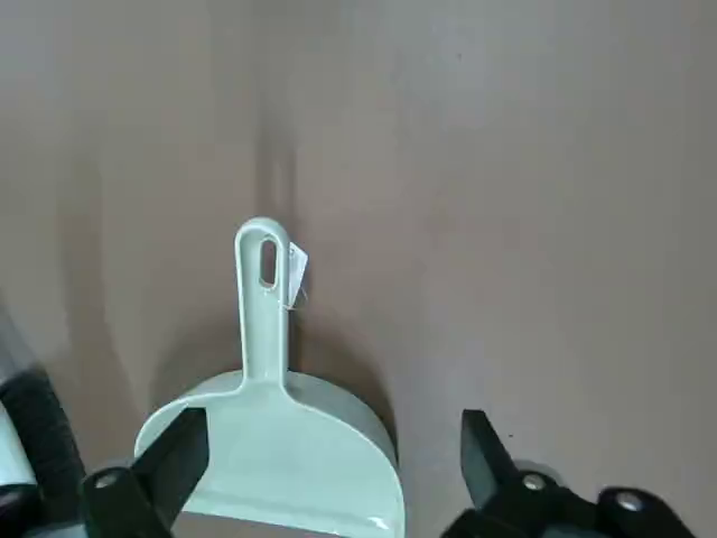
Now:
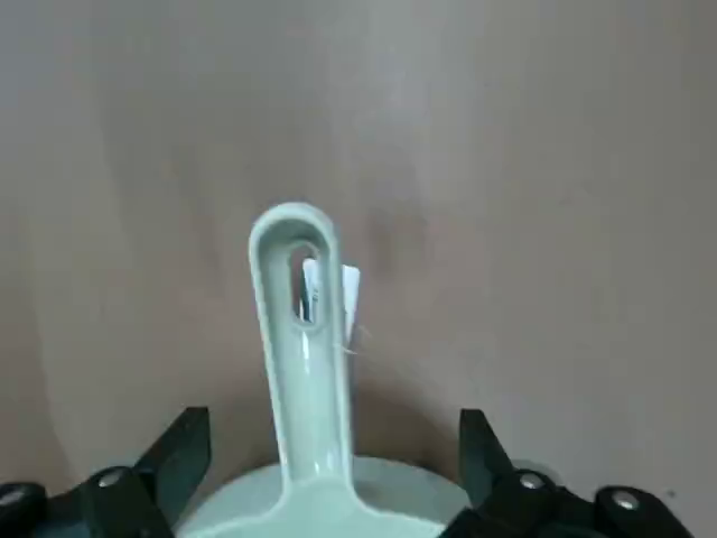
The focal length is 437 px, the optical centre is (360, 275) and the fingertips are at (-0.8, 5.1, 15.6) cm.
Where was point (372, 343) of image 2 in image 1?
[316, 303]
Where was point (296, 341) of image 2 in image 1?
[259, 296]
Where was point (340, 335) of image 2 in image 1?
[283, 298]
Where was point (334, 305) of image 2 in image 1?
[281, 281]
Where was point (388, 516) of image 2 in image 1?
[306, 407]
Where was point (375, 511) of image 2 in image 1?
[299, 404]
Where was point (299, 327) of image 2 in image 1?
[262, 288]
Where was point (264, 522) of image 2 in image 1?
[228, 396]
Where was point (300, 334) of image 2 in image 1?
[262, 292]
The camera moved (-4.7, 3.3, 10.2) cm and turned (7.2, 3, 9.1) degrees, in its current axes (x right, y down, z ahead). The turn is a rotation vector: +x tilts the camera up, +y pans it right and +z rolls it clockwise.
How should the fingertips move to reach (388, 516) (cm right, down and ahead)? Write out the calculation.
In image 1: (306, 407)
Lens distortion: small
Corrected for the turn = (306, 407) rotated by (-7.2, -3, -9.1) degrees = (307, 480)
Disparity in x = 307 - 388 = -81 px
Pixels from centre = 307 - 360 = -53 px
Depth = (focal length * move right - pixels from centre * move ahead) / disparity = (437 * (-4.7) - (-53) * 10.2) / (-81) = (-2053.9 - (-540.6)) / (-81) = -1513.3 / (-81) = 18.7 cm
Right of the camera = (x - centre x) * depth / focal length = (388 - 360) * 18.7 / 437 = 1.2 cm
Down from the camera = (y - centre y) * depth / focal length = (516 - 275) * 18.7 / 437 = 10.3 cm
From the fingertips = (right, down, depth) - fingertips = (1.2, 10.3, 18.7) - (-0.8, 5.1, 15.6) = (2.0, 5.2, 3.1) cm
Between the fingers? no
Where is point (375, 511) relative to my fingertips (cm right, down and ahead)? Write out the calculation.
In image 1: (299, 404)
Lens distortion: small
Corrected for the turn = (299, 404) rotated by (-7.2, -3, -9.1) degrees = (299, 478)
Disparity in x = 299 - 375 = -76 px
Pixels from centre = 299 - 360 = -61 px
Depth = (focal length * move right - pixels from centre * move ahead) / disparity = (437 * (-4.7) - (-61) * 10.2) / (-76) = (-2053.9 - (-622.2)) / (-76) = -1431.7 / (-76) = 18.8 cm
Right of the camera ≈ 0.7 cm
Down from the camera ≈ 10.3 cm
From the fingertips = (right, down, depth) - fingertips = (0.7, 10.3, 18.8) - (-0.8, 5.1, 15.6) = (1.5, 5.2, 3.2) cm
Between the fingers? no
